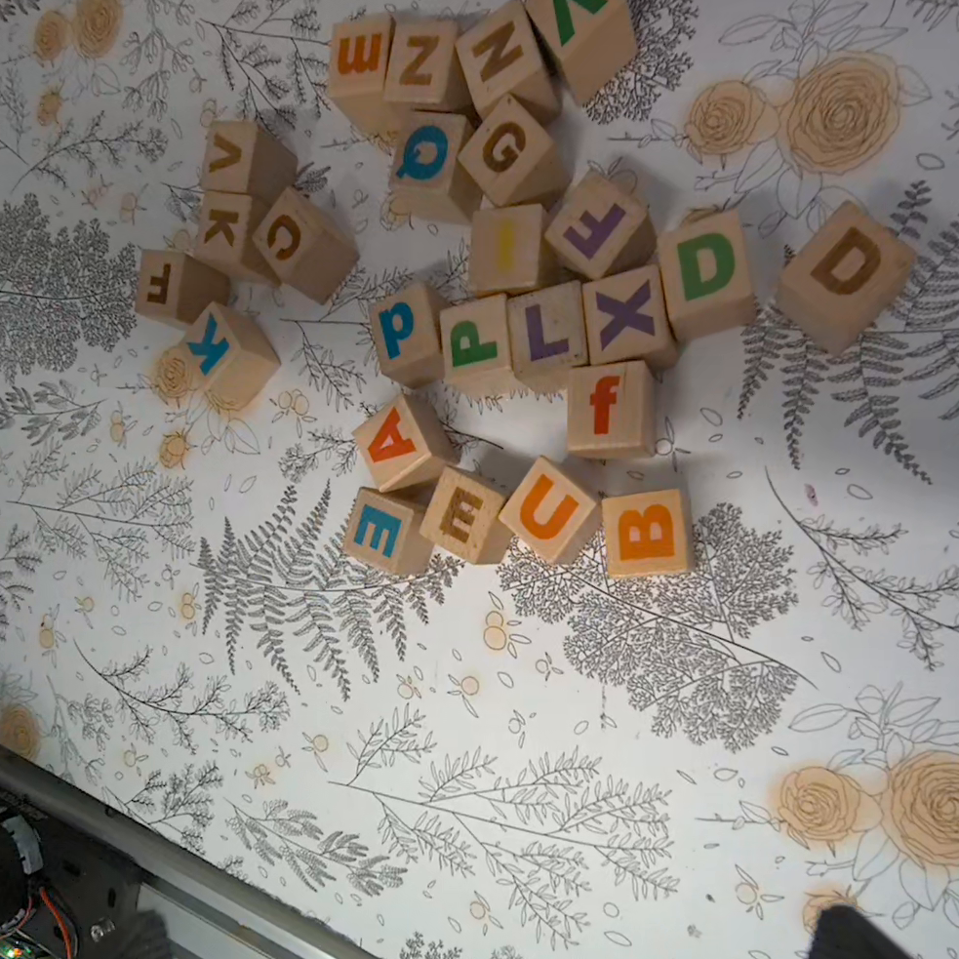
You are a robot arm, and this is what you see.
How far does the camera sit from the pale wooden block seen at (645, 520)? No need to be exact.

241 mm.

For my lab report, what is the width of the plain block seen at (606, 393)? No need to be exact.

32 mm.

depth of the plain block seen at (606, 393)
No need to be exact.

246 mm.

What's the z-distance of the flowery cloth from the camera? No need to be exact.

231 mm.

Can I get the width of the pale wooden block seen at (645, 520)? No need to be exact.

30 mm.

